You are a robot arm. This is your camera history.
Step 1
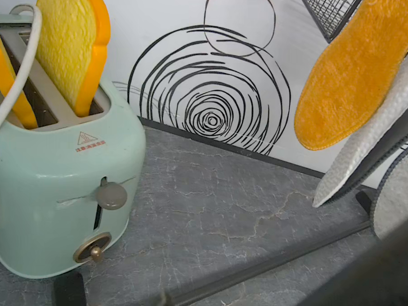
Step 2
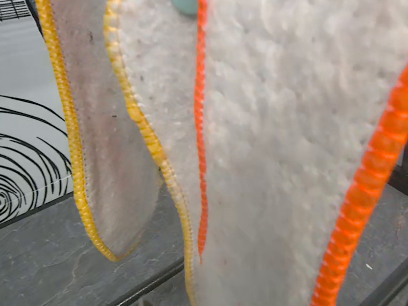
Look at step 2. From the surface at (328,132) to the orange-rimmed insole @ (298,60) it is 1.6 centimeters.
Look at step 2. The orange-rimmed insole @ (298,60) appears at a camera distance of 6.5 centimeters.
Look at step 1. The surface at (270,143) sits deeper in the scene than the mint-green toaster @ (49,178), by 38.8 centimeters.
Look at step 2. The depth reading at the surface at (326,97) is 6.2 centimeters.
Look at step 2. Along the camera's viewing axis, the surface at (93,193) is 22.0 centimeters out.
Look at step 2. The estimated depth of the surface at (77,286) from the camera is 46.9 centimeters.
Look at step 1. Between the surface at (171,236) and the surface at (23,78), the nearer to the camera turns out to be the surface at (23,78).
